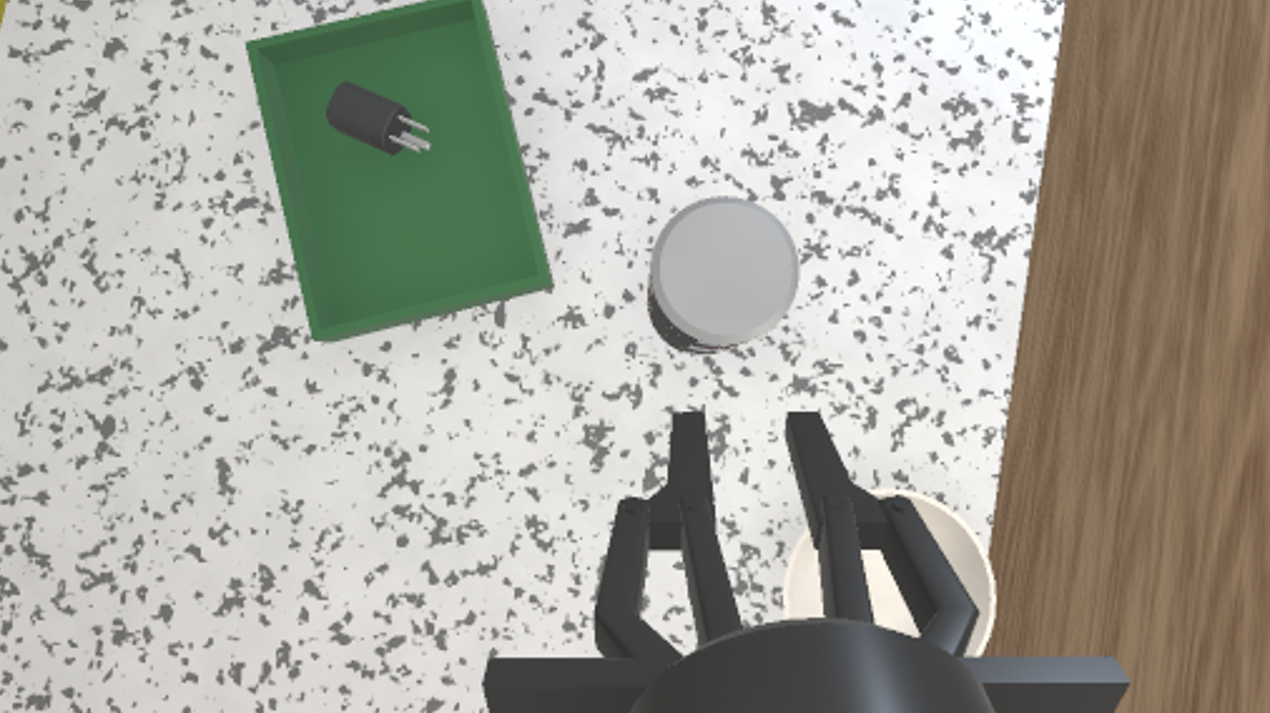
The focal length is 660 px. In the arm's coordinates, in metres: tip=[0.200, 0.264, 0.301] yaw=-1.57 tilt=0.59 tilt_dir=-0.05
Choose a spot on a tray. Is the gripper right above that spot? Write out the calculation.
Tray: pixel (405, 199)
Going straight down, the gripper lands at: (691, 403)
Error right in the picture ≈ -0.175 m
Error up in the picture ≈ 0.126 m
Picture right, in the arm's axes = (cos(yaw), sin(yaw)) = (cos(-1.57), sin(-1.57)) = (0.001, -1.000)
Picture up, in the arm's axes = (-sin(yaw), cos(yaw)) = (1.000, 0.001)
Move = error right × picture right + error up × picture up = -0.175 × (0.001, -1.000) + 0.126 × (1.000, 0.001) = (0.126, 0.175) m
New position = tip + move = (0.200, 0.264) + (0.126, 0.175) = (0.326, 0.439) m
Length of the move = √(0.126² + 0.175²) = 0.216 m
Lined up (within 0.02 m)? 0.216 ≥ 0.02, so no
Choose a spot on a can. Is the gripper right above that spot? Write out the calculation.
Can: pixel (721, 274)
Going straight down, the gripper lands at: (691, 403)
Error right in the picture ≈ 0.004 m
Error up in the picture ≈ 0.059 m
Picture right, in the arm's axes = (cos(yaw), sin(yaw)) = (cos(-1.57), sin(-1.57)) = (0.001, -1.000)
Picture up, in the arm's axes = (-sin(yaw), cos(yaw)) = (1.000, 0.001)
Move = error right × picture right + error up × picture up = 0.004 × (0.001, -1.000) + 0.059 × (1.000, 0.001) = (0.059, -0.004) m
New position = tip + move = (0.200, 0.264) + (0.059, -0.004) = (0.259, 0.260) m
Length of the move = √(0.059² + (-0.004)²) = 0.059 m
Lined up (within 0.02 m)? 0.059 ≥ 0.02, so no
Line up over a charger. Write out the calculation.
Charger: pixel (372, 119)
Going straight down, the gripper lands at: (691, 403)
Error right in the picture ≈ -0.183 m
Error up in the picture ≈ 0.164 m
Picture right, in the arm's axes = (cos(yaw), sin(yaw)) = (cos(-1.57), sin(-1.57)) = (0.001, -1.000)
Picture up, in the arm's axes = (-sin(yaw), cos(yaw)) = (1.000, 0.001)
Move = error right × picture right + error up × picture up = -0.183 × (0.001, -1.000) + 0.164 × (1.000, 0.001) = (0.164, 0.183) m
New position = tip + move = (0.200, 0.264) + (0.164, 0.183) = (0.364, 0.447) m
Length of the move = √(0.164² + 0.183²) = 0.246 m
Lined up to begin with (within 0.02 m)? 0.246 ≥ 0.02, so no
